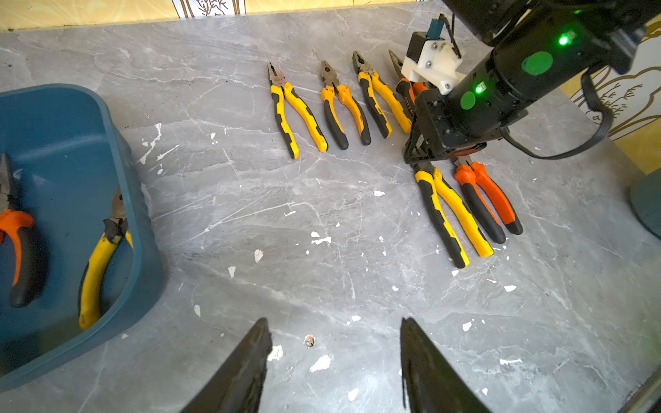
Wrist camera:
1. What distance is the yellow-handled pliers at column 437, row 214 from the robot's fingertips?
roughly 24 cm
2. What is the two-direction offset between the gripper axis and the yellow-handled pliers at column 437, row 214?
right 13 cm, down 6 cm
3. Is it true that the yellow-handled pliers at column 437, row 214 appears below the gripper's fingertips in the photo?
no
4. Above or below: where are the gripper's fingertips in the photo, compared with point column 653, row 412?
above
